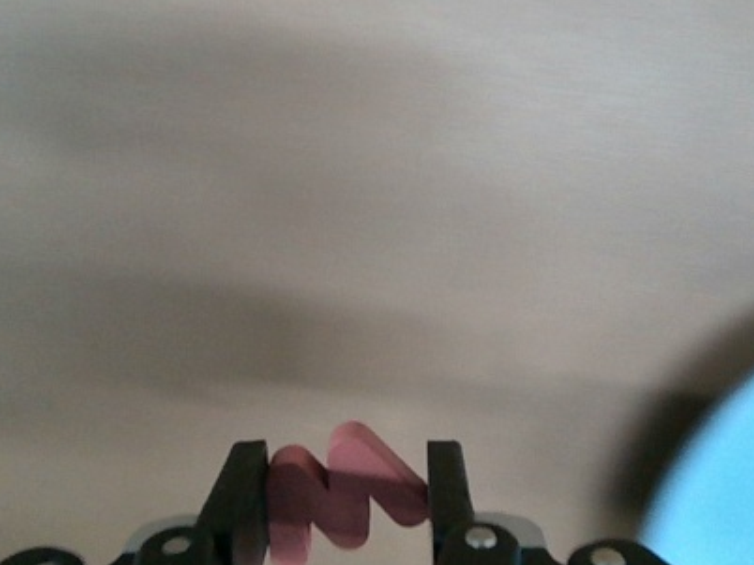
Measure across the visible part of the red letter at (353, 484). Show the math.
True size: about 2.9 cm
Edge pixels: (269, 516), (406, 465)
Size in pixels = sqrt((406 - 269)^2 + (516 - 465)^2) = 146 px
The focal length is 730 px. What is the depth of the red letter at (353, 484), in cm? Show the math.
Depth = focal length * true size / size in pixels = 730 * 2.9 / 146 = 14.5 cm
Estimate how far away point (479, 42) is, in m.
0.214
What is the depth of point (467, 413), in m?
0.234
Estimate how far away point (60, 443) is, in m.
0.234
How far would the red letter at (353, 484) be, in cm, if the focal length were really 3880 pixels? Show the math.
Depth = focal length * true size / size in pixels = 3880 * 2.9 / 146 = 77.1 cm
